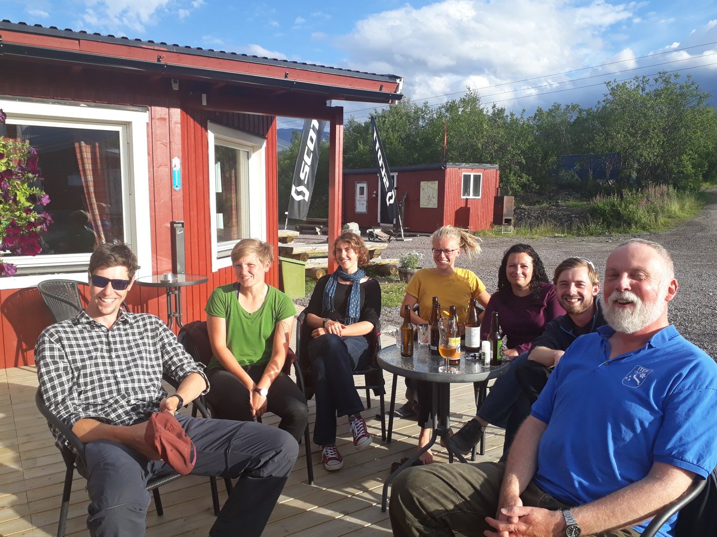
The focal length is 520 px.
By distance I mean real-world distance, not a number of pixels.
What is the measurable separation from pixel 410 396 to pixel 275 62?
10.1ft

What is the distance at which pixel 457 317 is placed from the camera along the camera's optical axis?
3.00 m

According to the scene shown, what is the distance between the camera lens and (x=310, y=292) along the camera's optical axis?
838 centimetres

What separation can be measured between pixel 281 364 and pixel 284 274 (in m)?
4.89

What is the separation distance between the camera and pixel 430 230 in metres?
20.6

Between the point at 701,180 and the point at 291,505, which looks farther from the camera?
the point at 701,180

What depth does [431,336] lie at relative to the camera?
2.73 meters

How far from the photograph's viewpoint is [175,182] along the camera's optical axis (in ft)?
15.5

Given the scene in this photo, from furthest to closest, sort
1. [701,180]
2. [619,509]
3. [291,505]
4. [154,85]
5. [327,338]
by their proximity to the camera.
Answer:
[701,180] > [154,85] > [327,338] > [291,505] > [619,509]

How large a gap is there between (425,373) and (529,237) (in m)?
17.6

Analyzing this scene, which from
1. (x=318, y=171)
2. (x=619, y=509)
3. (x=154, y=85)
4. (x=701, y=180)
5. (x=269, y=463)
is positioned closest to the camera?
(x=619, y=509)

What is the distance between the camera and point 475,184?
20.5 metres

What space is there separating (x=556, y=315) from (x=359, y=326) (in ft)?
3.54

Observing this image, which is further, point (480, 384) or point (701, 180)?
point (701, 180)

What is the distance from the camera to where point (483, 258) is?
13.2m

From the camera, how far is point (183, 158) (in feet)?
15.7

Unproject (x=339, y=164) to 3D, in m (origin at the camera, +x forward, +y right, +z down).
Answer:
(5.35, -0.19, -1.08)

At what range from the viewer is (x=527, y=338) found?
2775 mm

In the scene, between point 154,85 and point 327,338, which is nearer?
point 327,338

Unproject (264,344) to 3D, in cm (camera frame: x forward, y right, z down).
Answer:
(269, -49, 40)

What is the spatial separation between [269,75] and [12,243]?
2839 mm

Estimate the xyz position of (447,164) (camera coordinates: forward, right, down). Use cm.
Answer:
(1930, 333, -389)

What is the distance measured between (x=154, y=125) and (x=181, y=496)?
332 centimetres
